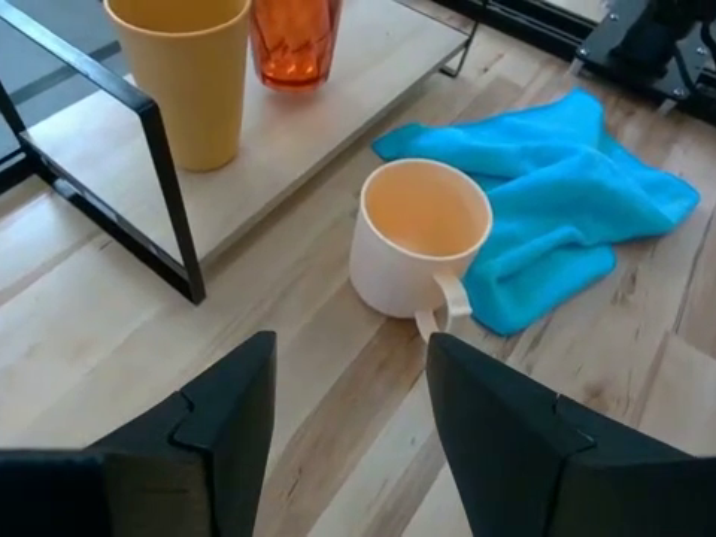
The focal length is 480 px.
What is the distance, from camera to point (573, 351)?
14.98 inches

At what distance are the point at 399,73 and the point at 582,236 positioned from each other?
0.227 metres

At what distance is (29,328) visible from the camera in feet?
1.059

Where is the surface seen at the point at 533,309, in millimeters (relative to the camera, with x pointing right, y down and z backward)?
(134, 32, -385)

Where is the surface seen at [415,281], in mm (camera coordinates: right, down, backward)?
(36, 8, -316)

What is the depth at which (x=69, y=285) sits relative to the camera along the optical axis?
34.6 centimetres

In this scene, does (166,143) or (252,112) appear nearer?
(166,143)

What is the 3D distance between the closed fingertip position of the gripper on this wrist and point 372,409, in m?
0.233

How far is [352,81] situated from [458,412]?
42.2cm

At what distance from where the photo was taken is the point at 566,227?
1.404 ft

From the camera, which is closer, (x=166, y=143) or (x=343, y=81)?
(x=166, y=143)

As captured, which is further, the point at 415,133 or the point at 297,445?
the point at 415,133

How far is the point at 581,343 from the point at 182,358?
0.299 metres

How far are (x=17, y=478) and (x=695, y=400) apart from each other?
0.442 metres

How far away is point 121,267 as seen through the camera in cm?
36.2

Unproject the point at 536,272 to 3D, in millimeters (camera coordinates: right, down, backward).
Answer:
(144, 3, -406)

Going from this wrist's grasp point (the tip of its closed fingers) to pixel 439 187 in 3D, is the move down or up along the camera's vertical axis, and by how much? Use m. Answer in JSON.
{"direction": "up", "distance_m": 0.078}

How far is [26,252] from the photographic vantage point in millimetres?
356

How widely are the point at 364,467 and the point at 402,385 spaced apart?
0.063m

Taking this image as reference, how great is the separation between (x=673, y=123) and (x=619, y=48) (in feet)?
0.349

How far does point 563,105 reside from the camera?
54.3 cm

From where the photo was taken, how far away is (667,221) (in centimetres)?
43.7

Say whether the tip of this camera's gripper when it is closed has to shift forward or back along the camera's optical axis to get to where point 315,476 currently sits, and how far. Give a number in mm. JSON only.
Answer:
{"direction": "forward", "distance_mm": 190}

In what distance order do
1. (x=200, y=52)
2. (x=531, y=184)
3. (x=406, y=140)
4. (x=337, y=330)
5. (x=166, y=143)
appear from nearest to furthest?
(x=166, y=143) → (x=200, y=52) → (x=337, y=330) → (x=531, y=184) → (x=406, y=140)

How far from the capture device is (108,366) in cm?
31.8

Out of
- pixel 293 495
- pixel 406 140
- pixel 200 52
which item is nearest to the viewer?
pixel 200 52

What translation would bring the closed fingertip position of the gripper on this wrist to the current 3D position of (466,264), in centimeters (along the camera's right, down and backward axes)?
(6.7, -2.2, -20.2)
